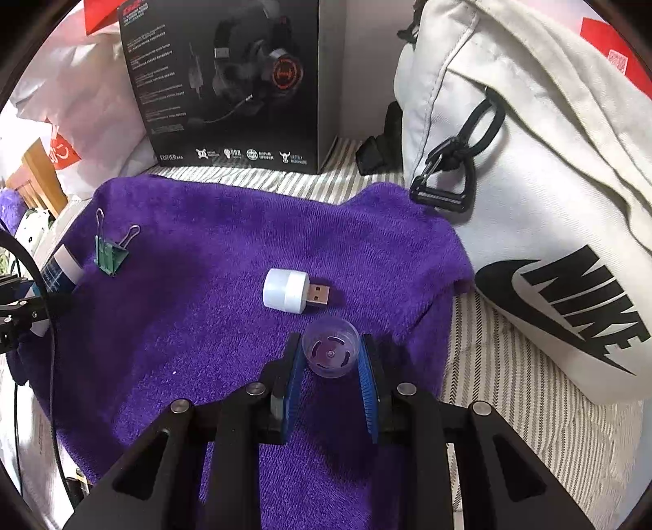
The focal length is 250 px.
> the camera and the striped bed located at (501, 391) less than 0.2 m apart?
yep
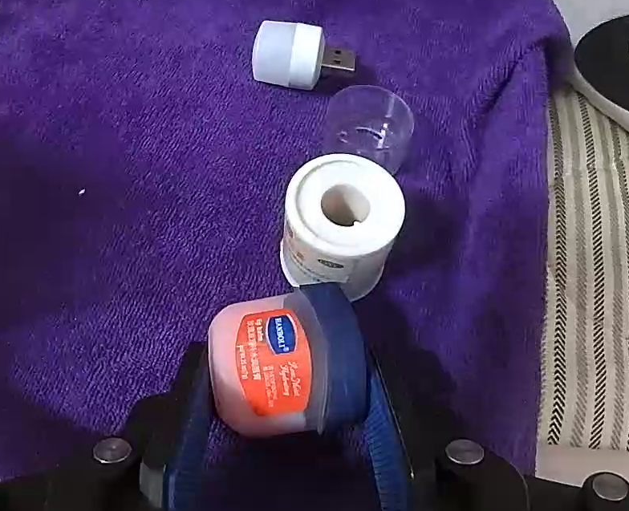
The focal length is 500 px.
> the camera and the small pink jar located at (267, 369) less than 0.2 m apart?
yep
